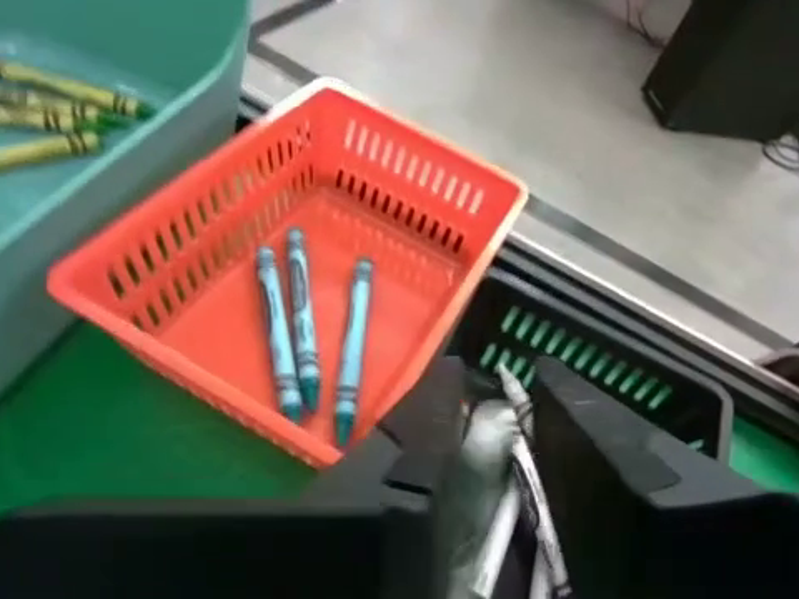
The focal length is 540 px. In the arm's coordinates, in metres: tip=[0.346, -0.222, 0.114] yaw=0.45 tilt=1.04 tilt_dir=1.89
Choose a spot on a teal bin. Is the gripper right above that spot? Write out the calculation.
Teal bin: at (153, 49)
Spot straight below the gripper: (417, 538)
Gap right in the picture ≈ -0.151 m
Gap up in the picture ≈ 0.213 m
Picture right, in the arm's axes = (cos(yaw), sin(yaw)) = (cos(0.45), sin(0.45)) = (0.900, 0.435)
Picture up, in the arm's axes = (-sin(yaw), cos(yaw)) = (-0.435, 0.900)
Move = gap right × picture right + gap up × picture up = -0.151 × (0.900, 0.435) + 0.213 × (-0.435, 0.900) = (-0.229, 0.126) m
New position = tip + move = (0.346, -0.222) + (-0.229, 0.126) = (0.117, -0.096) m
Distance to move = √((-0.229)² + 0.126²) = 0.261 m
Lined up (within 0.02 m)? 0.261 ≥ 0.02, so no
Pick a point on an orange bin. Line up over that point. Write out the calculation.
Orange bin: at (335, 172)
Spot straight below the gripper: (417, 538)
Gap right in the picture ≈ -0.053 m
Gap up in the picture ≈ 0.168 m
Picture right, in the arm's axes = (cos(yaw), sin(yaw)) = (cos(0.45), sin(0.45)) = (0.900, 0.435)
Picture up, in the arm's axes = (-sin(yaw), cos(yaw)) = (-0.435, 0.900)
Move = gap right × picture right + gap up × picture up = -0.053 × (0.900, 0.435) + 0.168 × (-0.435, 0.900) = (-0.121, 0.128) m
New position = tip + move = (0.346, -0.222) + (-0.121, 0.128) = (0.225, -0.094) m
Distance to move = √((-0.121)² + 0.128²) = 0.176 m
Already lined up (within 0.02 m)? 0.176 ≥ 0.02, so no
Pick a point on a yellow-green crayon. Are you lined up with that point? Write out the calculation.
Yellow-green crayon: at (10, 72)
Spot straight below the gripper: (417, 538)
Gap right in the picture ≈ -0.218 m
Gap up in the picture ≈ 0.201 m
Picture right, in the arm's axes = (cos(yaw), sin(yaw)) = (cos(0.45), sin(0.45)) = (0.900, 0.435)
Picture up, in the arm's axes = (-sin(yaw), cos(yaw)) = (-0.435, 0.900)
Move = gap right × picture right + gap up × picture up = -0.218 × (0.900, 0.435) + 0.201 × (-0.435, 0.900) = (-0.284, 0.086) m
New position = tip + move = (0.346, -0.222) + (-0.284, 0.086) = (0.062, -0.136) m
Distance to move = √((-0.284)² + 0.086²) = 0.297 m
Lined up (within 0.02 m)? 0.297 ≥ 0.02, so no
